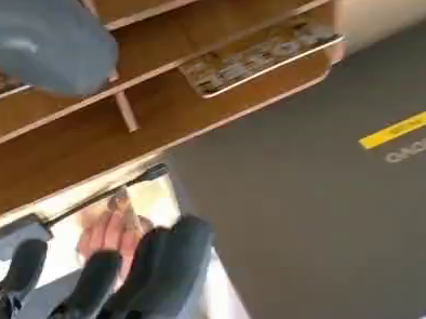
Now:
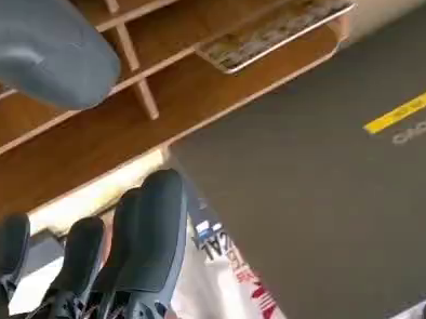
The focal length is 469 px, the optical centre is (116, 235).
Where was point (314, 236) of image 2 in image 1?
[294, 251]
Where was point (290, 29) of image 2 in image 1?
[274, 56]
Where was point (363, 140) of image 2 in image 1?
[357, 156]
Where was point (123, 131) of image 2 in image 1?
[102, 141]
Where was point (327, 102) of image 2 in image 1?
[325, 111]
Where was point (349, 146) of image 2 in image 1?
[343, 161]
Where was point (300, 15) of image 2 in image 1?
[287, 41]
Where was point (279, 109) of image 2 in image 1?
[276, 114]
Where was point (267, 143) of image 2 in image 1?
[260, 148]
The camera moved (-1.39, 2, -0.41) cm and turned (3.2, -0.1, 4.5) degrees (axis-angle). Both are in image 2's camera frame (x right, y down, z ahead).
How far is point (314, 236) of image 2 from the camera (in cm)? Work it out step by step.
Same point in image 1: (294, 251)
Lens distortion: small
Without the rotation = (294, 251) rotated by (-3.2, 0.1, -4.5) degrees = (297, 263)
Shift in y = 263 - 236 = 27 px
Pixels from centre = 263 - 235 = 28 px
Depth = (focal length * move down - pixels from centre * move ahead) / shift = (469 * 2 - 28 * (-0.41)) / 27 = (938 - (-11.48)) / 27 = 949.48 / 27 = 35.2 cm
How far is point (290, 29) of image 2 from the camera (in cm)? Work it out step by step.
Same point in image 1: (274, 56)
Lens distortion: small
Without the rotation = (274, 56) rotated by (-3.2, 0.1, -4.5) degrees = (258, 74)
Shift in y = 74 - 29 = 45 px
Pixels from centre = 74 - 235 = -161 px
Depth = (focal length * move down - pixels from centre * move ahead) / shift = (469 * 2 - (-161) * (-0.41)) / 45 = (938 - 66.01) / 45 = 871.99 / 45 = 19.4 cm
